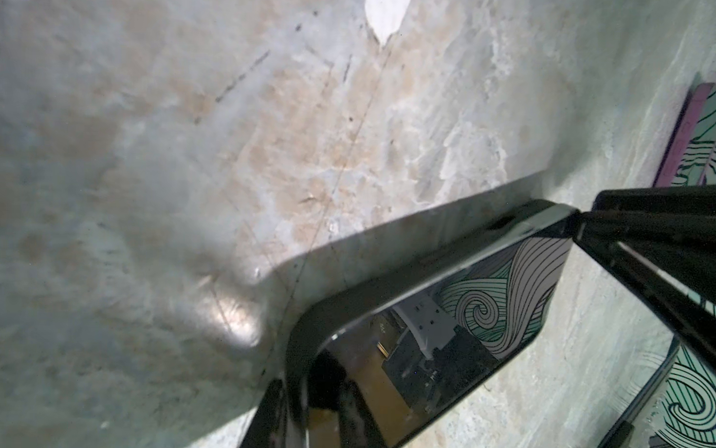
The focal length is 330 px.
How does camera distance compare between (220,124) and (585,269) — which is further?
(585,269)

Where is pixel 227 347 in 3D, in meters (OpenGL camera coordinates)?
(-0.035, -0.031, -0.084)

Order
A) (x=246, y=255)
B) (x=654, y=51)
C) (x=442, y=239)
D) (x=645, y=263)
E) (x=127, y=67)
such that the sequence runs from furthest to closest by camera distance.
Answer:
(x=654, y=51)
(x=645, y=263)
(x=442, y=239)
(x=246, y=255)
(x=127, y=67)

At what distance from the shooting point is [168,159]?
6.3 centimetres

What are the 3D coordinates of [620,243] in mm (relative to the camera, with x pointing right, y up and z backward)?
(107, -7, -154)

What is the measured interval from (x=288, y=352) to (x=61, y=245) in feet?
0.200

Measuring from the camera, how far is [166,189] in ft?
0.211

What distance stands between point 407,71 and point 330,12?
0.099 feet

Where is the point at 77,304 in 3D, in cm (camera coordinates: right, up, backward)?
(-5.7, -1.5, -5.9)

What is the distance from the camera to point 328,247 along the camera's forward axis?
0.097m

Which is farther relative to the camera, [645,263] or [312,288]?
[645,263]

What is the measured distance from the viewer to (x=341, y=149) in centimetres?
9.1

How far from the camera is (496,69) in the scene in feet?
0.409

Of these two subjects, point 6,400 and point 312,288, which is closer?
point 6,400

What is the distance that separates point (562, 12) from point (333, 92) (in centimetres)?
11.5

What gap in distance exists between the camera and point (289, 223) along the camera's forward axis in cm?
8.6

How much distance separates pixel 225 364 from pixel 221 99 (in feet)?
0.208

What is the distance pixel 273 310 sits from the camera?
91mm

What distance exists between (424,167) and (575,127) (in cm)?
10.7

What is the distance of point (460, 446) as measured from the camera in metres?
0.195

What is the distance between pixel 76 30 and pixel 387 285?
9.3 cm

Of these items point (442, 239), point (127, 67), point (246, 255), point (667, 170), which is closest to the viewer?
point (127, 67)

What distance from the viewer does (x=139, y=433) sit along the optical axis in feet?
0.246
